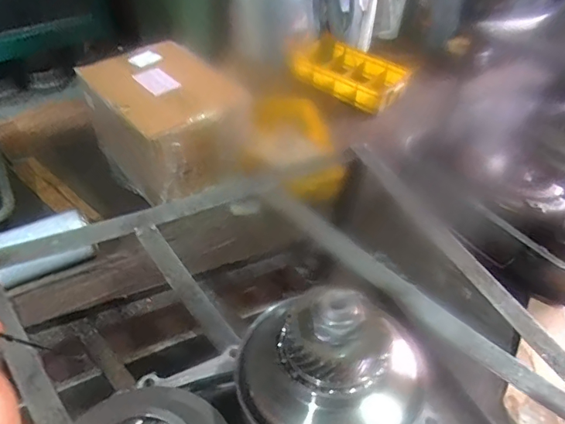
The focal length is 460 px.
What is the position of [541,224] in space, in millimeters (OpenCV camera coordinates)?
(572, 28, 1019)

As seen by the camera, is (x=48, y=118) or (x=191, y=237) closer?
(x=191, y=237)

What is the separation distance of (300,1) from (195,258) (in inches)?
38.85

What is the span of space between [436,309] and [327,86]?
1098 mm

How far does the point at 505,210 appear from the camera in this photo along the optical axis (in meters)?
1.026

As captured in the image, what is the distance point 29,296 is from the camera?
860 mm

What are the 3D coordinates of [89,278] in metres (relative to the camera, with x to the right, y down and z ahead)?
(-0.391, 0.136, 0.935)

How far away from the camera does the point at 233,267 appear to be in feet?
2.621

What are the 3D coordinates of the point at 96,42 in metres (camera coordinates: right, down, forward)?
(-0.625, -0.568, 1.549)

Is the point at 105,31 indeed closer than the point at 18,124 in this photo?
No

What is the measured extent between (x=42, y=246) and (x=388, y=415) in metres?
0.458

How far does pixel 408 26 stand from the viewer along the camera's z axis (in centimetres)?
182.5

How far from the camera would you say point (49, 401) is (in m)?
0.454

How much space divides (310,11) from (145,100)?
2.596 ft

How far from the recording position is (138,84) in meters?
1.080

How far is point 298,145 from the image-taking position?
1.287m

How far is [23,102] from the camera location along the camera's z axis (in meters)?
1.494

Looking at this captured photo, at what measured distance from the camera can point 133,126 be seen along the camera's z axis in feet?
3.223

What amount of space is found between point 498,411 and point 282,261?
0.449 metres

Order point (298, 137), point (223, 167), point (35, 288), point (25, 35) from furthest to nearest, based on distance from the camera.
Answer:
point (25, 35) > point (298, 137) > point (223, 167) > point (35, 288)

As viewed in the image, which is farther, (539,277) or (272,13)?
(272,13)

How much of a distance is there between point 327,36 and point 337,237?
4.030 ft

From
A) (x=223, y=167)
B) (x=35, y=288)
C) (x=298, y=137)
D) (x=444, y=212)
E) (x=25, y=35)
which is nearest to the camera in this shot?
(x=35, y=288)
